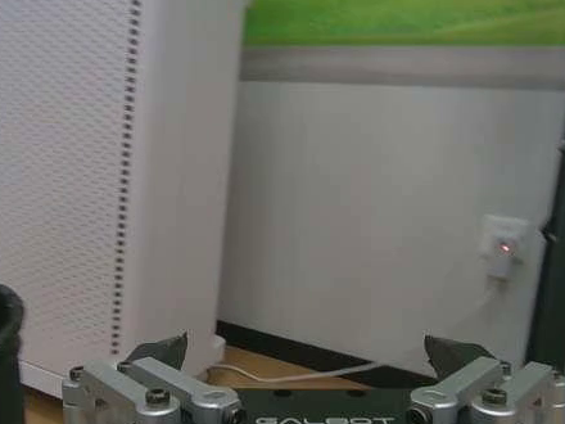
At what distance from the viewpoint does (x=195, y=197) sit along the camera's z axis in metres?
0.915

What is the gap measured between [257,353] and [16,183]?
0.703 metres

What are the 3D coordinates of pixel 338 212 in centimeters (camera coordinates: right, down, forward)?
(12.9, 0.2, 118.1)

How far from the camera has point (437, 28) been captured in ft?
3.490

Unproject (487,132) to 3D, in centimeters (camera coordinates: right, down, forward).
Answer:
(41.9, -16.2, 103.3)

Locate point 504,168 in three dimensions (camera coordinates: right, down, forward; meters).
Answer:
(0.450, -0.087, 1.022)

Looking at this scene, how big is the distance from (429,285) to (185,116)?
0.635 meters

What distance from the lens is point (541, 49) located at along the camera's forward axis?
98.3 cm

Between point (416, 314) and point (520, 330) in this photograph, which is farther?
point (416, 314)

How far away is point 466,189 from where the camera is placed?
1.056m

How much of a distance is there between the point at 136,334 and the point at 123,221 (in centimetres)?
18.7

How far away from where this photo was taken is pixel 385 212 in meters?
1.132

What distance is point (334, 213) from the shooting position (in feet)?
3.887

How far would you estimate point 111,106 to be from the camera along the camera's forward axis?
2.518ft

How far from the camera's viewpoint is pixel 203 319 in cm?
100.1

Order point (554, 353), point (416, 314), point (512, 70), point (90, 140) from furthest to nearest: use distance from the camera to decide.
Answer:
1. point (416, 314)
2. point (512, 70)
3. point (90, 140)
4. point (554, 353)

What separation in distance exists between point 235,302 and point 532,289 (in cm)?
70.6

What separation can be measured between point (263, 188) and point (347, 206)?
22.1 cm

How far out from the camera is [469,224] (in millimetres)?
1057

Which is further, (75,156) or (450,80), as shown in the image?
(450,80)

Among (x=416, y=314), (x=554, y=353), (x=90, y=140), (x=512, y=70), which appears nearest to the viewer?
(x=554, y=353)

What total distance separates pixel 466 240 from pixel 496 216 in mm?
78

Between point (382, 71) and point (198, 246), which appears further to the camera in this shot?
point (382, 71)
